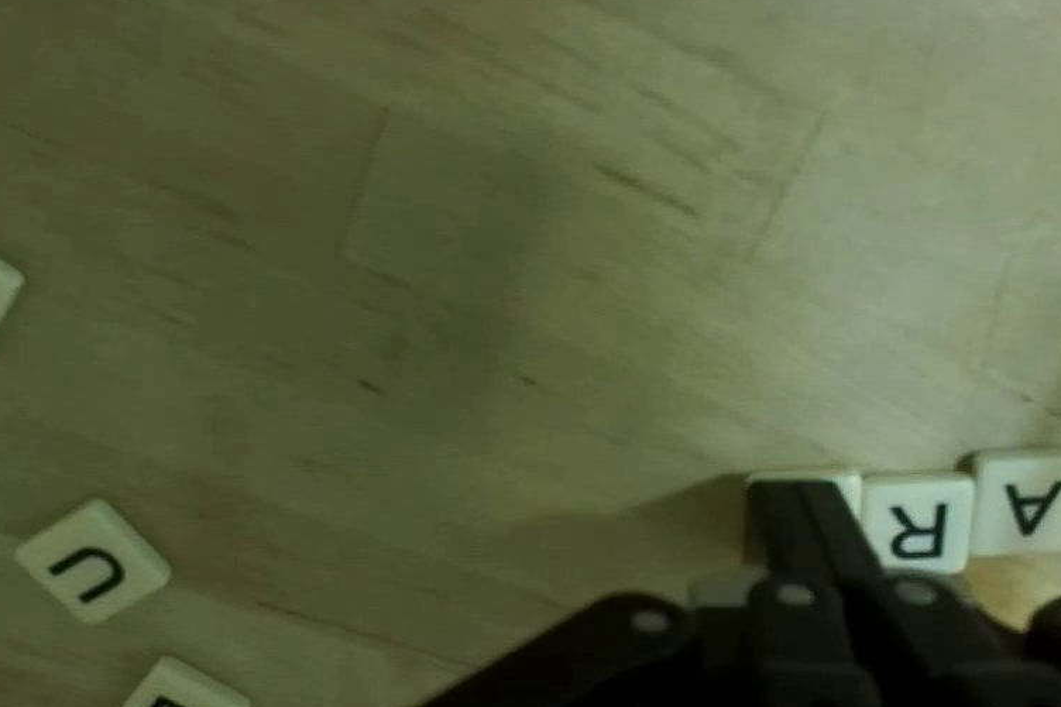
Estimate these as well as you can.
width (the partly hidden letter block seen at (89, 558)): 1.8 cm
